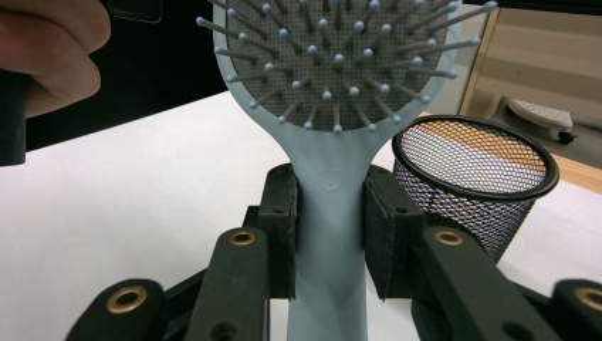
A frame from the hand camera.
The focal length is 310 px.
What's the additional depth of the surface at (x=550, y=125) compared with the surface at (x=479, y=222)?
1.365 m behind.

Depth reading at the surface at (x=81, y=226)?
0.267 m or so.

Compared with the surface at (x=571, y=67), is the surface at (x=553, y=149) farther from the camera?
yes

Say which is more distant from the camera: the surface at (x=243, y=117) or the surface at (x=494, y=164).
The surface at (x=243, y=117) is further.

